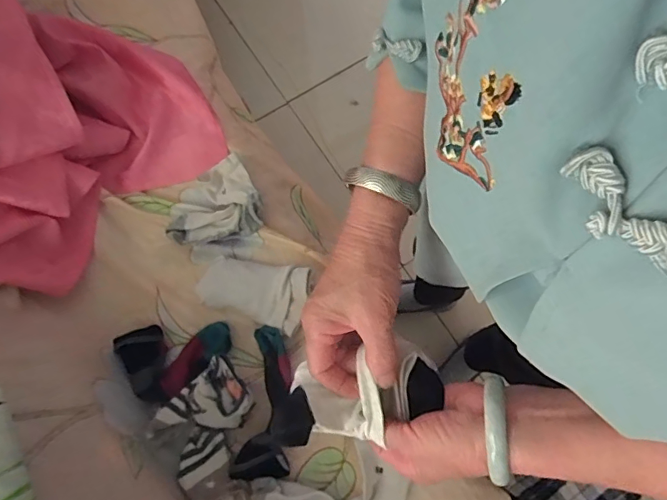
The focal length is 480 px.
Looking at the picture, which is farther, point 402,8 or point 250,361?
point 250,361

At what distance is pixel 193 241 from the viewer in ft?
2.304

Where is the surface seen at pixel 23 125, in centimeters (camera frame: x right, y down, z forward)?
(-39.2, -15.7, 61.0)

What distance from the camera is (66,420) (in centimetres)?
53.2

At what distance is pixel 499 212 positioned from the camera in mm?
228

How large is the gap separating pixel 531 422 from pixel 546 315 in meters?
0.124

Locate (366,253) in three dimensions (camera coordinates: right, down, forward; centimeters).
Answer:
(2.4, 0.2, 34.6)

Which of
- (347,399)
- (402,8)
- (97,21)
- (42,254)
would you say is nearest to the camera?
(402,8)

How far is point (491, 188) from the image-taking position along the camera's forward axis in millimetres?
228

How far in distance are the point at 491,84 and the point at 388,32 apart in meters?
0.164

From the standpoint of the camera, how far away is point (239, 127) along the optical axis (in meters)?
0.803

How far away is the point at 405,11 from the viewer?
328 millimetres

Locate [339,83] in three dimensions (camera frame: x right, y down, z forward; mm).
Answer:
(16, -480, 1390)

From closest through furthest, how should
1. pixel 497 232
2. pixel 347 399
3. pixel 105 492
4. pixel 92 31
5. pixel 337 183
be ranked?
1. pixel 497 232
2. pixel 347 399
3. pixel 105 492
4. pixel 92 31
5. pixel 337 183

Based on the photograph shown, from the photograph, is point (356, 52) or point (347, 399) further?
point (356, 52)

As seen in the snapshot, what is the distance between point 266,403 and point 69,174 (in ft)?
1.378

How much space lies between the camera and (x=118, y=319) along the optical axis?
681mm

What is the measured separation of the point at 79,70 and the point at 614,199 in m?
0.800

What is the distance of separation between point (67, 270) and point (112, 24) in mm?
446

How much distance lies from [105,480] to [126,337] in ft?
0.631

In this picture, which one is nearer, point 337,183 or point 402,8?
point 402,8

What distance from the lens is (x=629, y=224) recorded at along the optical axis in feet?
0.555

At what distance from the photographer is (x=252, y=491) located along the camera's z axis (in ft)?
1.989
